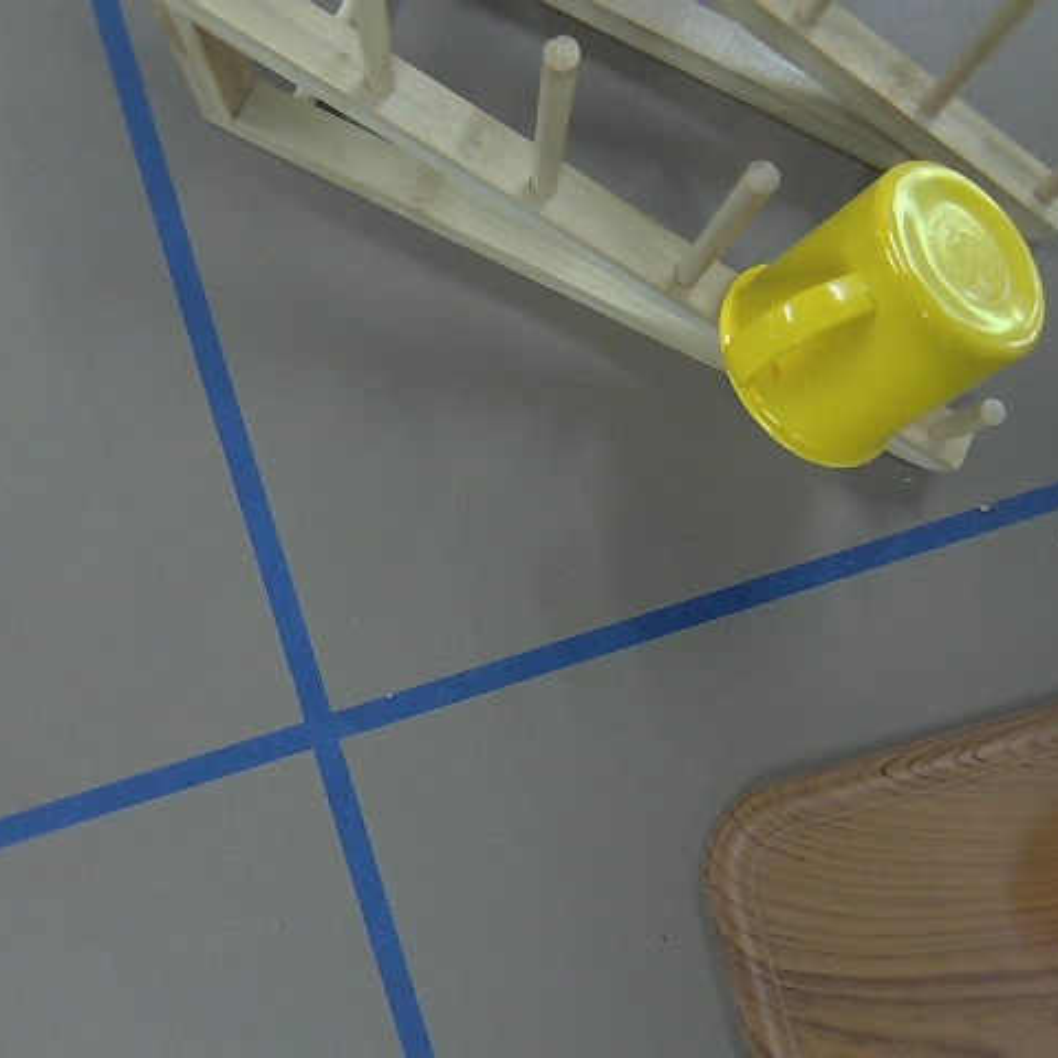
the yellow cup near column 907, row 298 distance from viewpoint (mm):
276
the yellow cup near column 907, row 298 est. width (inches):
2.5
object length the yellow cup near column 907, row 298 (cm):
9.3
